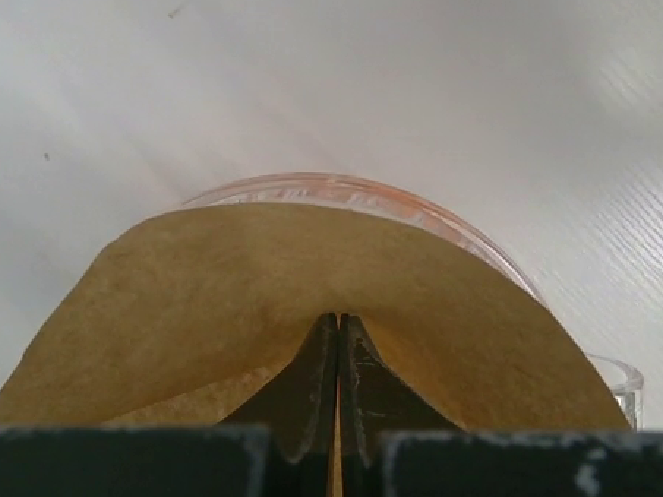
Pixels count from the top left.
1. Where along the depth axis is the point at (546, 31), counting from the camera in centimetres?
29.0 centimetres.
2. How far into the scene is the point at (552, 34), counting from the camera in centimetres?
29.0 centimetres.
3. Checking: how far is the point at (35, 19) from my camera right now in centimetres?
30.9 centimetres.
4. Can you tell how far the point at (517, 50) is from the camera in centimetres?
29.2 centimetres.
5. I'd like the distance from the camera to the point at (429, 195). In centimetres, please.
30.4 centimetres.
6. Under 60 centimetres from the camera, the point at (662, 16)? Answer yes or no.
Yes.
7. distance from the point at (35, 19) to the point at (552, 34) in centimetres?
27.2 centimetres.
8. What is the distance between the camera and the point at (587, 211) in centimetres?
29.9 centimetres.
